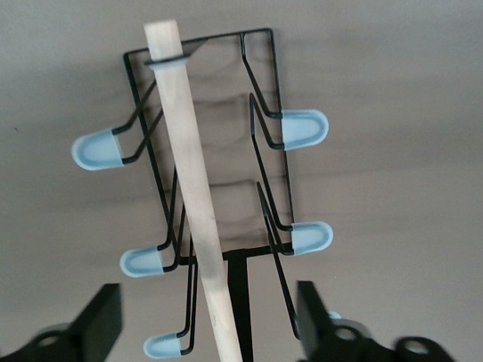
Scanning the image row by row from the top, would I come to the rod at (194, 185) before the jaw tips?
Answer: yes
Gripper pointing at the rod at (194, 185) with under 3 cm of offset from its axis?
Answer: no
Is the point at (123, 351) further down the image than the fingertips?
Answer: yes
